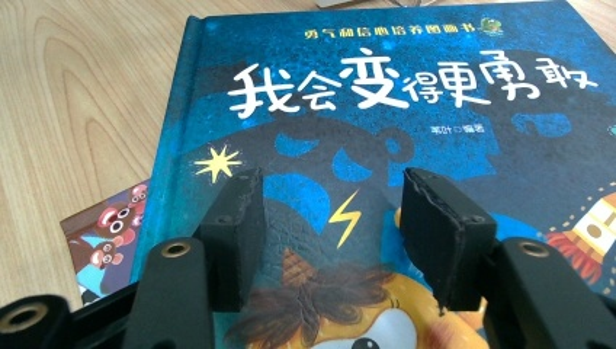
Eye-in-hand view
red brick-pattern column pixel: No red brick-pattern column visible
